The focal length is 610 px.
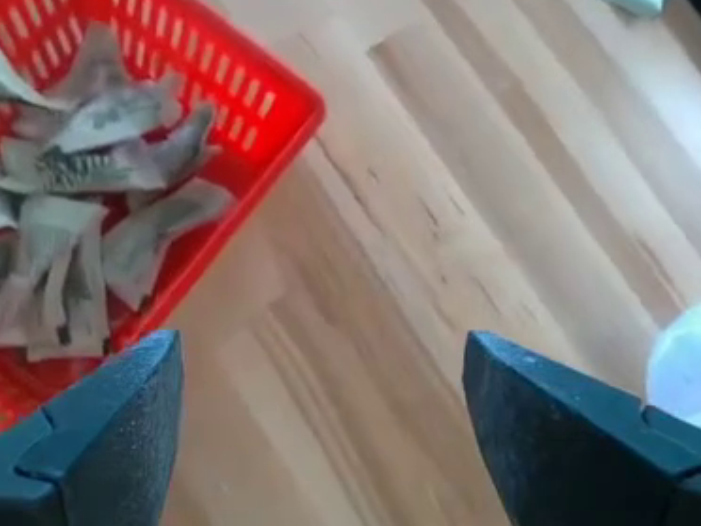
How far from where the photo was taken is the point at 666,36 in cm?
34.7

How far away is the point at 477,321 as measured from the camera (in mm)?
280

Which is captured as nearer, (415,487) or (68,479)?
(68,479)

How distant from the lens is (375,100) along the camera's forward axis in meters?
0.287

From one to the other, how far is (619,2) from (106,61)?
0.267 metres

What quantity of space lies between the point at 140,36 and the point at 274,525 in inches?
7.69

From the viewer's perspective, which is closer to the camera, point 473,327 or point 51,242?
point 51,242

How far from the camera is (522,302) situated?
0.289 m

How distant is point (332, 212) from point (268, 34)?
0.288 feet

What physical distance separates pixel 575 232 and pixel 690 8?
157 mm

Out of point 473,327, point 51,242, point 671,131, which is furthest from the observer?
point 671,131

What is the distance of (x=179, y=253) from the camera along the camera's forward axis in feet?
0.760

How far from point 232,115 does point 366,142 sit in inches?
2.72

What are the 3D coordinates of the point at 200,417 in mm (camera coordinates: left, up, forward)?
(59, -60, 235)

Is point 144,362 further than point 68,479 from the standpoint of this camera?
Yes

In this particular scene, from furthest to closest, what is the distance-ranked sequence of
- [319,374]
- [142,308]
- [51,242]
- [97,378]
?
[319,374] > [142,308] > [51,242] > [97,378]

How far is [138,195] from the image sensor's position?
232 mm

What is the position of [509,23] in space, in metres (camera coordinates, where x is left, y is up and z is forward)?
(-0.079, 0.121, 0.319)

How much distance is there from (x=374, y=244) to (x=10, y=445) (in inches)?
8.53

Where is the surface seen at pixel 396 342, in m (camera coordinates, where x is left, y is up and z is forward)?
(-0.019, -0.034, 0.266)

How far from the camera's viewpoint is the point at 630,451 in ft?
0.228

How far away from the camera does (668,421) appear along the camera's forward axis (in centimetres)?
7.8

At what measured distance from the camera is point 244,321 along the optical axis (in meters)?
0.248
